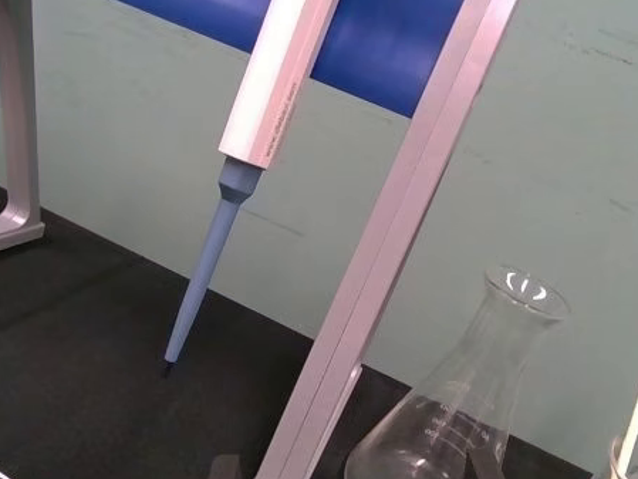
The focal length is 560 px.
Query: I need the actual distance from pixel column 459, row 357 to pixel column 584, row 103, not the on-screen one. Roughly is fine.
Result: Approx. 41 cm.
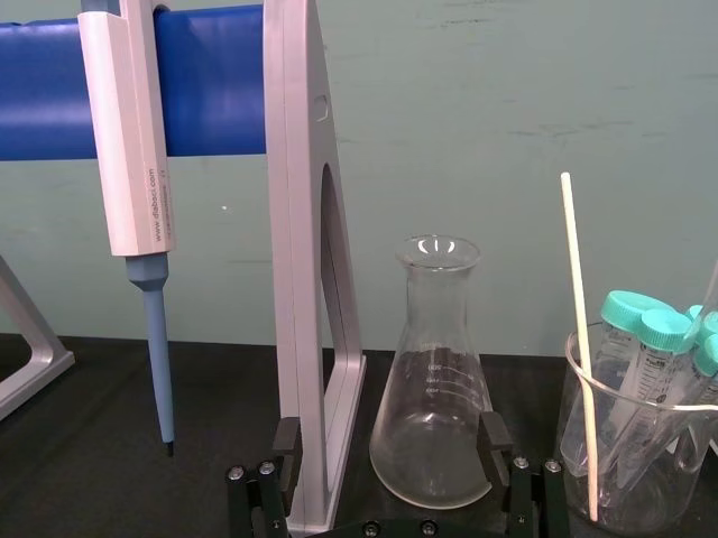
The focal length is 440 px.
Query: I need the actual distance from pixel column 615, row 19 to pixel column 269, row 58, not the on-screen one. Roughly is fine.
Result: Approx. 47 cm.
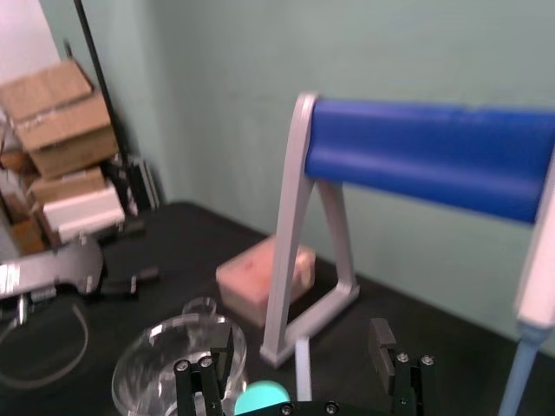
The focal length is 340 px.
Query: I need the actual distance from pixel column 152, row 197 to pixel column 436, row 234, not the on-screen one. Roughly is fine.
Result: Approx. 135 cm.
